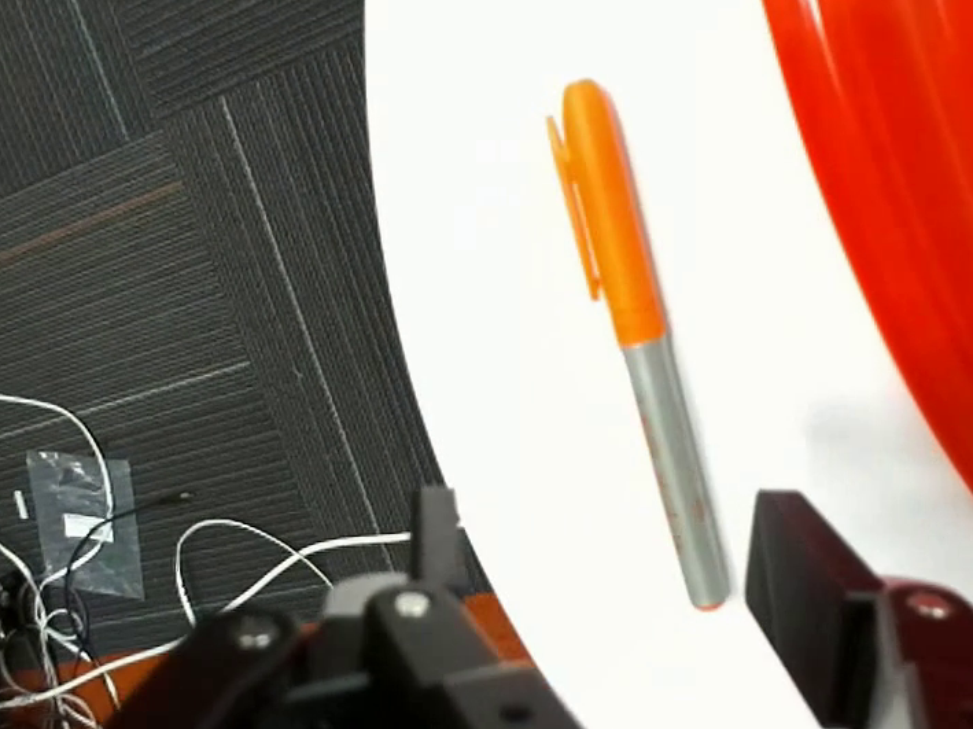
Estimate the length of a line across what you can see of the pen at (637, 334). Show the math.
True span ≈ 14.4 cm
Opposite edges: (572, 82), (708, 608)
Span in the image = √((708 - 572)² + (608 - 82)²) = 543 px
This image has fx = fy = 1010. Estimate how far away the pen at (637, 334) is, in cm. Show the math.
Distance = focal length · true span / span in the image = 1010 · 14.4 / 543 = 26.8 cm
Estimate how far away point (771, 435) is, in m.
0.26
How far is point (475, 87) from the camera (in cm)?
25.7
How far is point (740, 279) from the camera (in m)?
0.25
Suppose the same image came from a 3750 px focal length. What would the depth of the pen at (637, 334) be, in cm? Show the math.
Distance = focal length · true span / span in the image = 3750 · 14.4 / 543 = 99.4 cm
